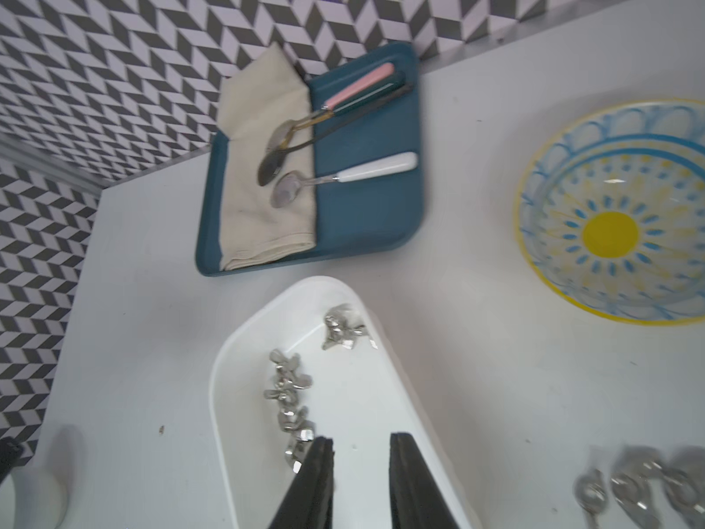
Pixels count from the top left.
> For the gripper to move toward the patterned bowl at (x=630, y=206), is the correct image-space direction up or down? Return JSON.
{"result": "up"}
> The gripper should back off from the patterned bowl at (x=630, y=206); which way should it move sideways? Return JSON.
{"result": "left"}
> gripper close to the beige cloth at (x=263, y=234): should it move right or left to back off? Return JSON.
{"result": "right"}
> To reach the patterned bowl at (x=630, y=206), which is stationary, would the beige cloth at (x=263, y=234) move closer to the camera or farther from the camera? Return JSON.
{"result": "closer"}
